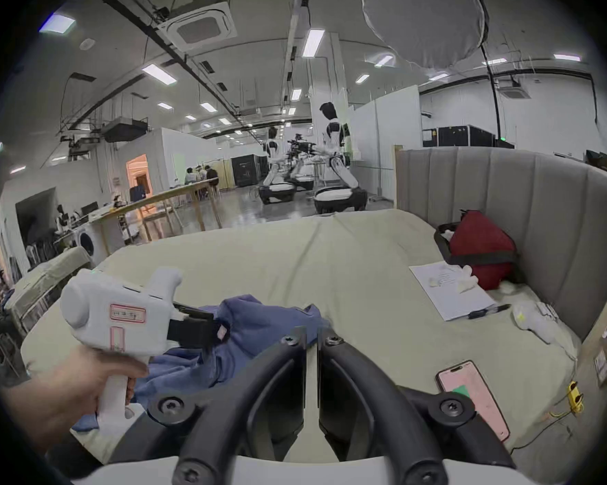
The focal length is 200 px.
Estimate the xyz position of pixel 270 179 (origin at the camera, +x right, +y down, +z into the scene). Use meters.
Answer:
(-0.664, -1.268, 3.756)

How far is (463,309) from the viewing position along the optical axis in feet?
1.005

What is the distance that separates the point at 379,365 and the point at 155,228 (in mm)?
3993

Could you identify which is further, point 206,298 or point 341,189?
point 341,189

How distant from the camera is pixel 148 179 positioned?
553.4cm

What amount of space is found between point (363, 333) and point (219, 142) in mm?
8831

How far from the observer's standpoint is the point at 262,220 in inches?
117.03

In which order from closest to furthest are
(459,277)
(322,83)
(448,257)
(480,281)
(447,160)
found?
(480,281) < (459,277) < (448,257) < (447,160) < (322,83)

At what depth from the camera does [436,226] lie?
697 mm

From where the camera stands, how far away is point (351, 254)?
61.3cm

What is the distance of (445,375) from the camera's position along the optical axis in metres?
0.200

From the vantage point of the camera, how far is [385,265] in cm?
52.1

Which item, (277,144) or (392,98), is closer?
(392,98)

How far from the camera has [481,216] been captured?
400 millimetres

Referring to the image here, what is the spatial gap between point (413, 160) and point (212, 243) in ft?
3.445

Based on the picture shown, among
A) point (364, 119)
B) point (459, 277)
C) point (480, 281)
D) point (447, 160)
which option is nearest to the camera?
point (480, 281)

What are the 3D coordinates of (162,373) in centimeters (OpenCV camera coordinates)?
(-25.3, 22.7, 23.2)

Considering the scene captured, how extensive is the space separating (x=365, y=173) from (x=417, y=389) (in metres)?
3.786

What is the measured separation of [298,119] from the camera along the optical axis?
736.5 cm

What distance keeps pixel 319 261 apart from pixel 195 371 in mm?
451

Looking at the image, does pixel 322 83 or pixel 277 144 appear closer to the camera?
pixel 277 144

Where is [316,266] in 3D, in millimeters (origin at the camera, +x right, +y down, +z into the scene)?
(39, 71, 569)

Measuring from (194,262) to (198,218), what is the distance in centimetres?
132.4
